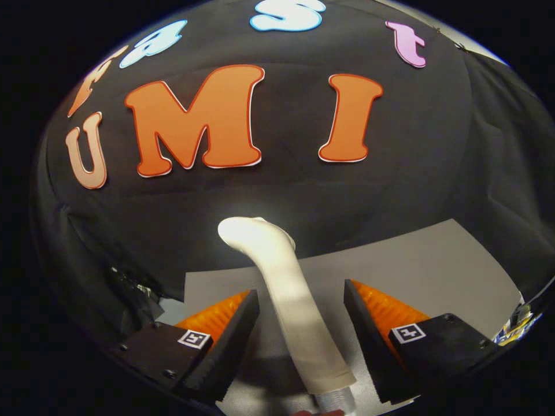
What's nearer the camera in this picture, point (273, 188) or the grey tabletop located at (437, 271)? grey tabletop located at (437, 271)
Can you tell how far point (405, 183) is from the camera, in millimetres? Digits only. 539
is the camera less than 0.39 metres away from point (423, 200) No.
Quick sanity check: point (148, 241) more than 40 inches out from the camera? No.
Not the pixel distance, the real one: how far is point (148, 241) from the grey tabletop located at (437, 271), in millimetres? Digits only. 780
